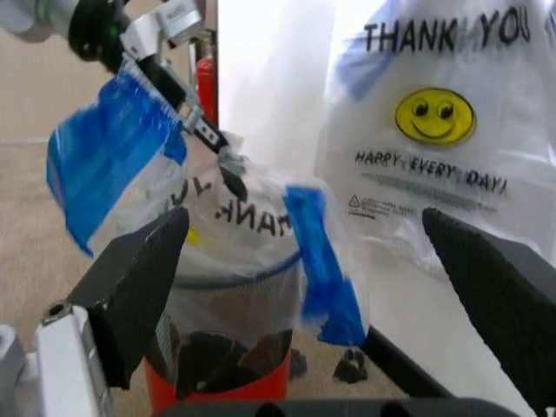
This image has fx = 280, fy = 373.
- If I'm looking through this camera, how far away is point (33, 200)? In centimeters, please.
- 108.9 centimeters from the camera.
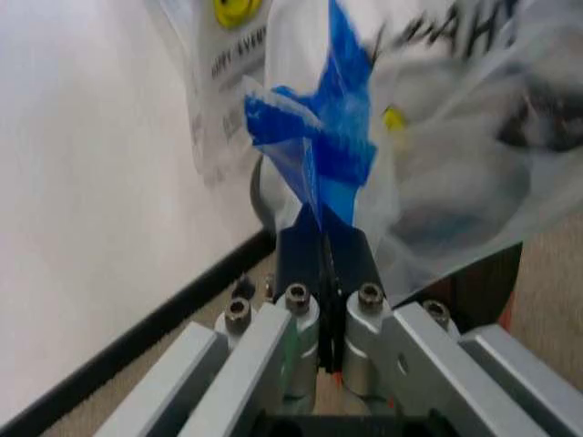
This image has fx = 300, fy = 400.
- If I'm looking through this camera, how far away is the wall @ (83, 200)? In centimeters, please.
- 46.0 centimeters from the camera.
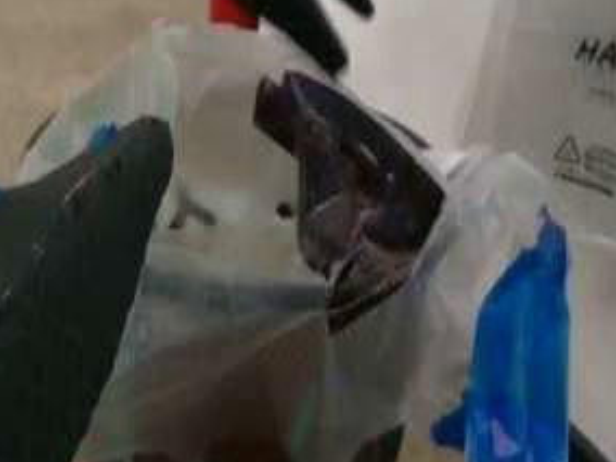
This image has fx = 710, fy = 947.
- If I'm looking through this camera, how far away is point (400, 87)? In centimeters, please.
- 79.0 centimeters from the camera.
